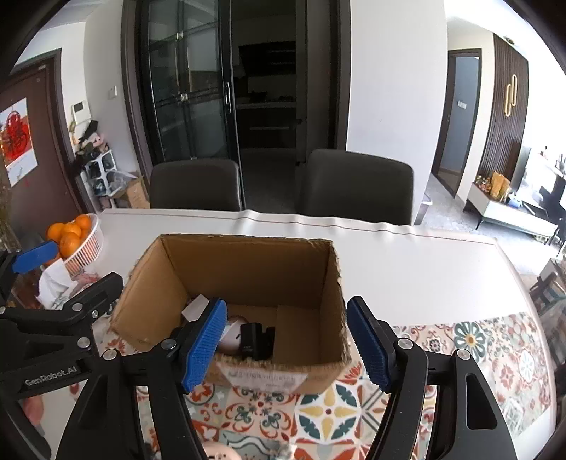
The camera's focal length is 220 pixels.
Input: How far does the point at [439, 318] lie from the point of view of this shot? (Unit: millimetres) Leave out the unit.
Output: 314
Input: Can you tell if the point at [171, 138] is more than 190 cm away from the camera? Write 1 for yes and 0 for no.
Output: 0
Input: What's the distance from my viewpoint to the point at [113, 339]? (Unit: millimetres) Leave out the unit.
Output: 285
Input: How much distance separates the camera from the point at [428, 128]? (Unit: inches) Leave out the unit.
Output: 39
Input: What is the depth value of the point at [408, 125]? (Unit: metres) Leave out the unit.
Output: 1.01
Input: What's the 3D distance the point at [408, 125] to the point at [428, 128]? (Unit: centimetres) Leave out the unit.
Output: 15
